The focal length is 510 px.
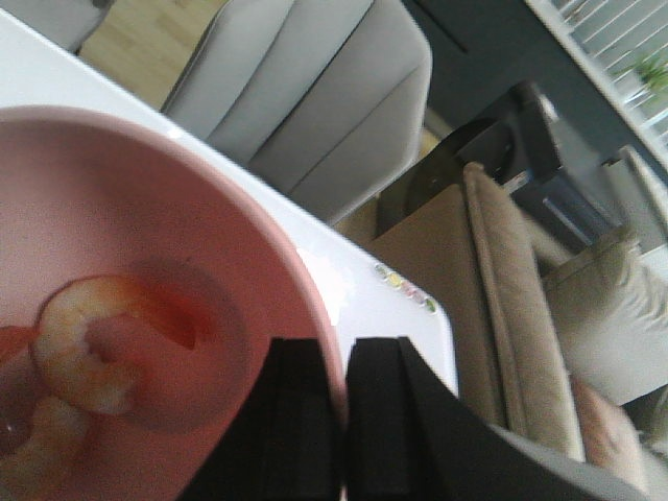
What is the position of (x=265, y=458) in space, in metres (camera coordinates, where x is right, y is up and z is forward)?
(-0.010, -0.033, 0.078)

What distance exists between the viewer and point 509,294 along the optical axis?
1.262m

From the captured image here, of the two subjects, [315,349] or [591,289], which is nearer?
[315,349]

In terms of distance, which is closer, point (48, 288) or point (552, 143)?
point (48, 288)

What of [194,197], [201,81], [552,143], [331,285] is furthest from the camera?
[552,143]

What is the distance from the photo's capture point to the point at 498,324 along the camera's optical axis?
120.9 cm

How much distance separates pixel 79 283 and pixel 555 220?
1.791m

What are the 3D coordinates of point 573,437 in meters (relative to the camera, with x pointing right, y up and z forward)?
(0.488, -0.401, 1.042)

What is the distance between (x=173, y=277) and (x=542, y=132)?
6.042 ft

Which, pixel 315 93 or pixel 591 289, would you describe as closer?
pixel 315 93

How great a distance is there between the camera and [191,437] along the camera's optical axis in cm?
16.4

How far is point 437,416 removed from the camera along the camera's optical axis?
8.3 cm

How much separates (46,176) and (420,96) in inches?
39.63

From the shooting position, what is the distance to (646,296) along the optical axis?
1411 millimetres

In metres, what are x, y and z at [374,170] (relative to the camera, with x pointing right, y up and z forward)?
(0.093, 0.144, 1.094)

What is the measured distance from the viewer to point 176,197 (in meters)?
0.140

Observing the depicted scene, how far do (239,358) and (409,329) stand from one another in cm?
65.0

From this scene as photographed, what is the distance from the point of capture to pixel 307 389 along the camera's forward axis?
9.4cm

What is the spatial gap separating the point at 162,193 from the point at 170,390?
6.8cm

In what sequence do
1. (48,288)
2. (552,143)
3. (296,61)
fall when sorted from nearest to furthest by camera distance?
1. (48,288)
2. (296,61)
3. (552,143)

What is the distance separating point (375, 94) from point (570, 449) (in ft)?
2.674

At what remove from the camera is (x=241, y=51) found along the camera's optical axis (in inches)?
39.00

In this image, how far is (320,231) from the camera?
0.759 meters
